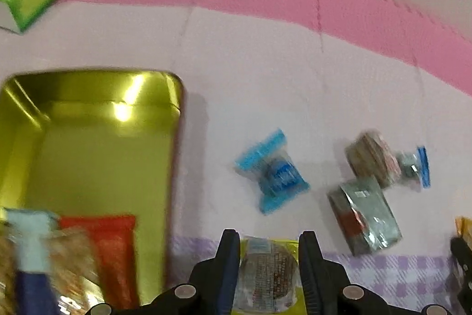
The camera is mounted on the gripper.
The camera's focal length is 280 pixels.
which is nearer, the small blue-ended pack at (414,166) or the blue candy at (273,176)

blue candy

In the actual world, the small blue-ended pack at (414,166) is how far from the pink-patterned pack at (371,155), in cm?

5.7

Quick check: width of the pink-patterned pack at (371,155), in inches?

1.6

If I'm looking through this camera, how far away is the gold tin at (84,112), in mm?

212

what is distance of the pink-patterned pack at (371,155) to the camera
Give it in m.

0.230

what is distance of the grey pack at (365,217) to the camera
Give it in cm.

21.0

